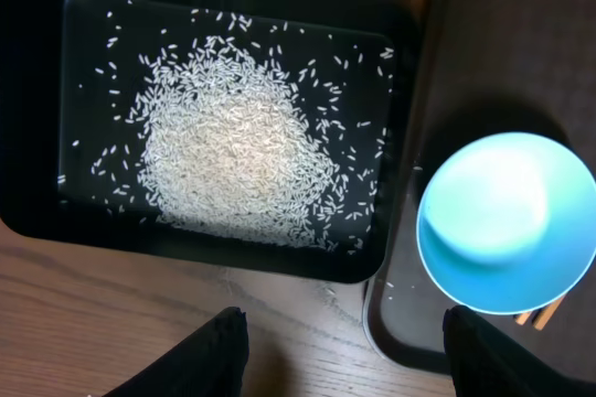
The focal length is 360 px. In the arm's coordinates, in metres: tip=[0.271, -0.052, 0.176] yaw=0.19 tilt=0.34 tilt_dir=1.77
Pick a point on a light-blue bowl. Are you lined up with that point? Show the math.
Light-blue bowl: pixel (510, 218)
Where the gripper would land: (341, 214)
Gap right in the image ≈ 0.129 m
Gap up in the image ≈ 0.000 m
Image right, in the arm's axes = (cos(yaw), sin(yaw)) = (cos(0.19), sin(0.19)) = (0.982, 0.189)
Image up, in the arm's axes = (-sin(yaw), cos(yaw)) = (-0.189, 0.982)
Move = gap right × image right + gap up × image up = 0.129 × (0.982, 0.189) + 0.000 × (-0.189, 0.982) = (0.127, 0.024) m
Target = tip + move = (0.271, -0.052) + (0.127, 0.024) = (0.398, -0.028) m
Distance to move = √(0.127² + 0.024²) = 0.129 m
Lined up (within 0.02 m)? 0.129 ≥ 0.02, so no
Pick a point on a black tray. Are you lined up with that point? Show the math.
Black tray: pixel (46, 116)
Where the gripper would land: (341, 214)
Gap right in the image ≈ -0.219 m
Gap up in the image ≈ 0.072 m
Image right, in the arm's axes = (cos(yaw), sin(yaw)) = (cos(0.19), sin(0.19)) = (0.982, 0.189)
Image up, in the arm's axes = (-sin(yaw), cos(yaw)) = (-0.189, 0.982)
Move = gap right × image right + gap up × image up = -0.219 × (0.982, 0.189) + 0.072 × (-0.189, 0.982) = (-0.229, 0.029) m
Target = tip + move = (0.271, -0.052) + (-0.229, 0.029) = (0.042, -0.023) m
Distance to move = √((-0.229)² + 0.029²) = 0.231 m
Lined up (within 0.02 m)? 0.231 ≥ 0.02, so no
